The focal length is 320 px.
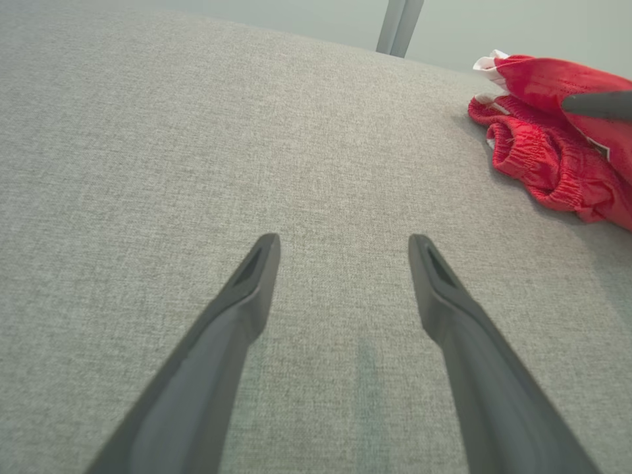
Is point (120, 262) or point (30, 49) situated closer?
point (120, 262)

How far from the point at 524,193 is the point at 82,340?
9.95 inches

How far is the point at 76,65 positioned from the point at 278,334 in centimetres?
23.2

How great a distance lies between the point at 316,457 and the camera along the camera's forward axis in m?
0.112

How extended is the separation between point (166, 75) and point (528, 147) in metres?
0.253

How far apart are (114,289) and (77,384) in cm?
3.5

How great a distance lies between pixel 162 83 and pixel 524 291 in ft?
0.847

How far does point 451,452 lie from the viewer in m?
0.119

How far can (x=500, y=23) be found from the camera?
59.7 cm

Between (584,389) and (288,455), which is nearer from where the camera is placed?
(288,455)

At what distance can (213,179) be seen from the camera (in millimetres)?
170

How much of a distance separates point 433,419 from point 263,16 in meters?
0.693

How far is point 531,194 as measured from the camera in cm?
20.6

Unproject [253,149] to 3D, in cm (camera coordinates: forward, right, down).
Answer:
(19.0, -3.6, -5.1)

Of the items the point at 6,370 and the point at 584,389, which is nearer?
the point at 6,370

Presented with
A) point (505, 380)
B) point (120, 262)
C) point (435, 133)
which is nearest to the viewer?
point (505, 380)

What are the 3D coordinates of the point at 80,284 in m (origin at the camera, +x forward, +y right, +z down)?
(0.129, -0.092, 0.019)

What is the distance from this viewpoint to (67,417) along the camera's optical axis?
106 mm

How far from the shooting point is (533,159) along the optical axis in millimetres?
198

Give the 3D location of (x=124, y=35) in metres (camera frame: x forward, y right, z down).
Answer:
(0.260, -0.157, -0.165)

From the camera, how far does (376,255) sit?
159mm

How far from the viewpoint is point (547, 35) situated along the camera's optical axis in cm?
60.9

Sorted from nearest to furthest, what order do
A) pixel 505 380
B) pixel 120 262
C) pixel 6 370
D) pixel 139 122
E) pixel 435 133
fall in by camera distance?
pixel 505 380 → pixel 6 370 → pixel 120 262 → pixel 139 122 → pixel 435 133
